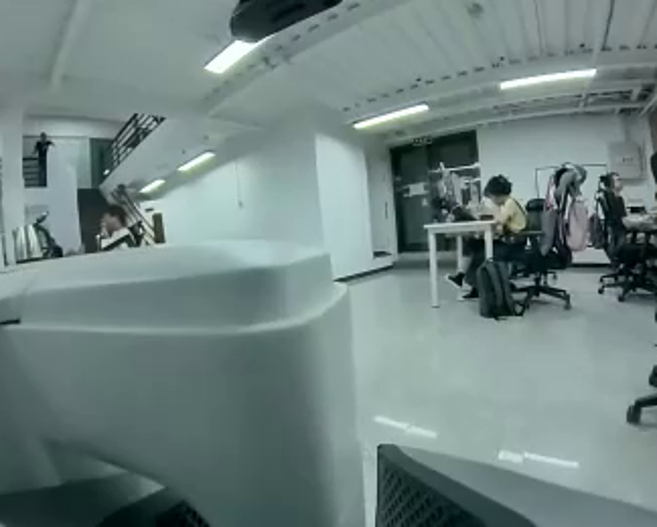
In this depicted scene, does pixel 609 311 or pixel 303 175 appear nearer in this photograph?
pixel 609 311

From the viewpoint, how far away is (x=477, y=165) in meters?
4.778

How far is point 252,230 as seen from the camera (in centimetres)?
523.8

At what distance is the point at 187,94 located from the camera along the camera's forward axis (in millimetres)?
3609

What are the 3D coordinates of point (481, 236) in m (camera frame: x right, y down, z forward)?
(1.390, -0.270, 2.657)

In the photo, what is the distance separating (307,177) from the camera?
4465 mm

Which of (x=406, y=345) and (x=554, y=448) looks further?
(x=406, y=345)

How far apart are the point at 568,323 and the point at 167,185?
730.4 cm

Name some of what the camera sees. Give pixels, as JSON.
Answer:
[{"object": "white handle", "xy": [272, 461]}]

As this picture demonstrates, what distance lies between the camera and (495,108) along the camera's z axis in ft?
14.283

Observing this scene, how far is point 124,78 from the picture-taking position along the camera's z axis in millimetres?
2904

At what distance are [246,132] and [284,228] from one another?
72.59 inches

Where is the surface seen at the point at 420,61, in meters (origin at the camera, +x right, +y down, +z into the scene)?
(1.113, -2.493, 3.422)

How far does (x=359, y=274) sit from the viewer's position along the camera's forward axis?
4.995 metres

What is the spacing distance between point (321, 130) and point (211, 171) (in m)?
2.403

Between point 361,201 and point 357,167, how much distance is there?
0.575m

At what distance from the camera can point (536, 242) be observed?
2310 millimetres

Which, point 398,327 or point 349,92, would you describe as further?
point 349,92
